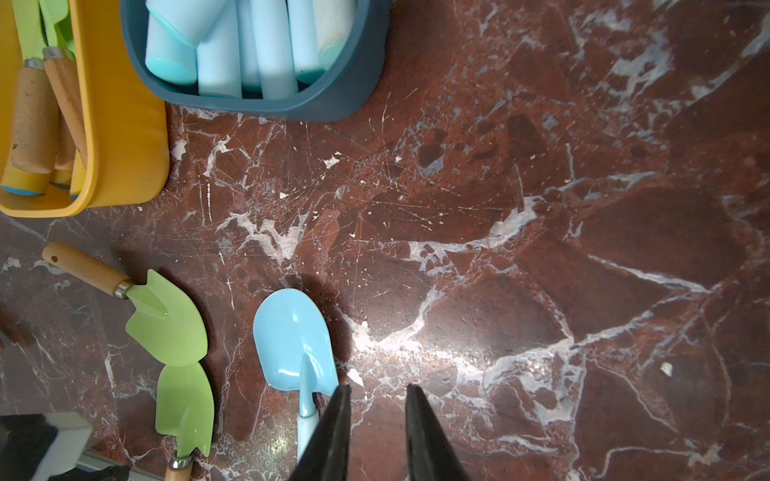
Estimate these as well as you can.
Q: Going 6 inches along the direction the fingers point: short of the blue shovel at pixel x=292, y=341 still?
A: No
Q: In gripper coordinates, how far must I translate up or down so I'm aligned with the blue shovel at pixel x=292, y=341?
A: Down 3.4 inches
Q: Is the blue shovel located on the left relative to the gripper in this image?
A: Yes
